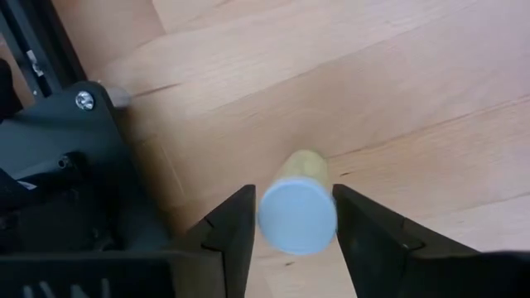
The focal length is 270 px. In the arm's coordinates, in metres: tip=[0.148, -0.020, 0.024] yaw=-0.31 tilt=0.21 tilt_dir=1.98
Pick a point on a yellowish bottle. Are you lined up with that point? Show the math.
Yellowish bottle: at (299, 206)
Going straight down, the gripper lands at: (292, 198)
Offset right in the image ≈ 0.003 m
Offset up in the image ≈ 0.006 m, ignoring height (the point only appears below the landing spot because of the viewpoint)
Image right, in the arm's axes = (cos(yaw), sin(yaw)) = (cos(-0.31), sin(-0.31)) = (0.952, -0.305)
Image up, in the arm's axes = (-sin(yaw), cos(yaw)) = (0.305, 0.952)
Move = offset right × image right + offset up × image up = 0.003 × (0.952, -0.305) + 0.006 × (0.305, 0.952) = (0.005, 0.005) m
New position = tip + move = (0.148, -0.020) + (0.005, 0.005) = (0.153, -0.015) m
Distance to move = √(0.005² + 0.005²) = 0.007 m
Lined up (within 0.02 m)? 0.007 < 0.02, so yes
